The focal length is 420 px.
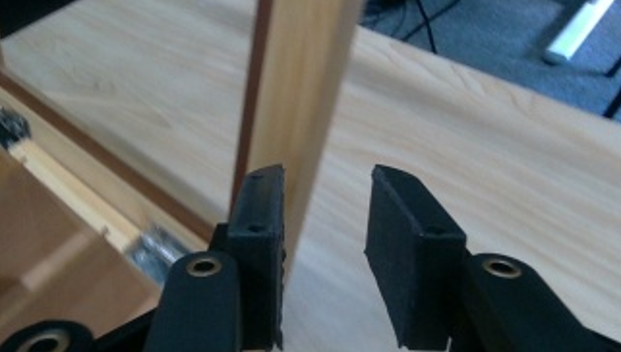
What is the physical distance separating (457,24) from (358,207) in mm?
1395

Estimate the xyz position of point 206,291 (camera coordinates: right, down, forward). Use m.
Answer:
(-0.016, 0.017, 0.062)

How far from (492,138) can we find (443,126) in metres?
0.03

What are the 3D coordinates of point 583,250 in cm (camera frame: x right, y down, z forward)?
(15.8, 4.3, 25.1)

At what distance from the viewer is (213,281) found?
0.213ft

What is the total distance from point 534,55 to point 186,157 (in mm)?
1363

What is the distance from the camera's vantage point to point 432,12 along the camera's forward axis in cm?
152.0

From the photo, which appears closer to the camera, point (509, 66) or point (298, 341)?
point (298, 341)

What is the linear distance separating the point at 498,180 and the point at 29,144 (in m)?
0.28

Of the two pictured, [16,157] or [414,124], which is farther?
[414,124]

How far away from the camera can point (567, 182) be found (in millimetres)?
283

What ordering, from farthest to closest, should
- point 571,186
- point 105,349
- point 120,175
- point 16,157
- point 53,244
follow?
point 571,186, point 53,244, point 16,157, point 120,175, point 105,349

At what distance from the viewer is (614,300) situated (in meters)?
0.23

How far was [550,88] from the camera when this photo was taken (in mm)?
1257

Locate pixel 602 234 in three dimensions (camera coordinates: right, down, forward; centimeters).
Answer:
(17.3, 3.5, 25.8)

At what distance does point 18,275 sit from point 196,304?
234mm

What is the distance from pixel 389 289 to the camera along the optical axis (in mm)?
89

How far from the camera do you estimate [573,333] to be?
5.6 cm

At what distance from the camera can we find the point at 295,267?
0.25 m

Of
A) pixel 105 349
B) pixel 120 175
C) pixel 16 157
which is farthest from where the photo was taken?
pixel 16 157

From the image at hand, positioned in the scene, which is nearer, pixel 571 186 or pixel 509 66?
pixel 571 186

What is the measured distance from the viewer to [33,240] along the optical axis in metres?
0.23

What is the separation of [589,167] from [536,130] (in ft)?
0.14
